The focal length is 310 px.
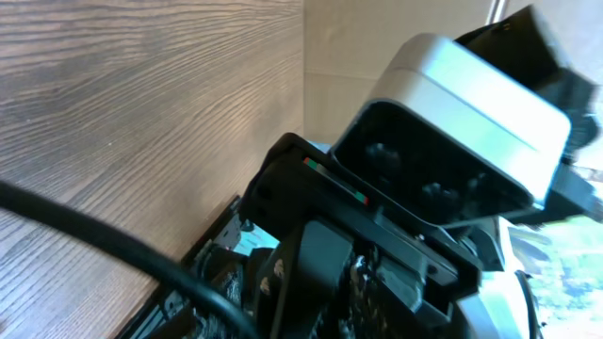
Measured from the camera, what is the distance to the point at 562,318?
90.2 centimetres

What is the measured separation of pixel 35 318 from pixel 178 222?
194 millimetres

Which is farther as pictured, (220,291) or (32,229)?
(32,229)

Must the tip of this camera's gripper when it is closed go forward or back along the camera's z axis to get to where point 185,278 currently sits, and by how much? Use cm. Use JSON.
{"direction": "back", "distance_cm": 2.8}

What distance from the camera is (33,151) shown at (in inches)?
10.07

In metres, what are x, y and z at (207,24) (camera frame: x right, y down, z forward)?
(-0.135, -0.208, 0.436)

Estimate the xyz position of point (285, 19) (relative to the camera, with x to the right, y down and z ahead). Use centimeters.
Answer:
(-3.6, -33.5, 67.8)

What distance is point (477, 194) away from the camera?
0.074 meters

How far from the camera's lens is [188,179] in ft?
1.512

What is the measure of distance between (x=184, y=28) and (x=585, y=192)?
1.428ft

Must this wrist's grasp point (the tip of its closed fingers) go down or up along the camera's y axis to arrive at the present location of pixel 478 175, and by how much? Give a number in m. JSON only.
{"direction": "up", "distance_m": 0.032}

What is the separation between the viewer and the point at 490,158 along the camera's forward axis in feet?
0.210

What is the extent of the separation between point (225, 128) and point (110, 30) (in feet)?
0.805

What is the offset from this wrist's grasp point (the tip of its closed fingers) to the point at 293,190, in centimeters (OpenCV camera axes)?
(-0.2, -2.6, 1.8)

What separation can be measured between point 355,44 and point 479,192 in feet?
2.545

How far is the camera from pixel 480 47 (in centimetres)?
13.3

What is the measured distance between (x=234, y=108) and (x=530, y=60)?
0.478 meters

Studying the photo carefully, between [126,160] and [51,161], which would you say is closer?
[51,161]

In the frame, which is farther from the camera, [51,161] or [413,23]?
[413,23]

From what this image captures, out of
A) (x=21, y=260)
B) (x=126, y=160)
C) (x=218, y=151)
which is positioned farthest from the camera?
(x=218, y=151)

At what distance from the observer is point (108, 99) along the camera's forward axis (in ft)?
1.024

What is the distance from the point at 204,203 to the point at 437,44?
49.0cm

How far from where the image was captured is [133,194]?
0.365 metres

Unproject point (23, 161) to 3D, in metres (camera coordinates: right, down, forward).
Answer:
(-0.230, -0.007, 0.250)

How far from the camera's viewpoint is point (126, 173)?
35.0 cm

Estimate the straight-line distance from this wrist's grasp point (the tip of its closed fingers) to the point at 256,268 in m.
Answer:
0.361

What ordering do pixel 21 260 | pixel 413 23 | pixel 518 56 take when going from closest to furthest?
pixel 518 56 → pixel 21 260 → pixel 413 23
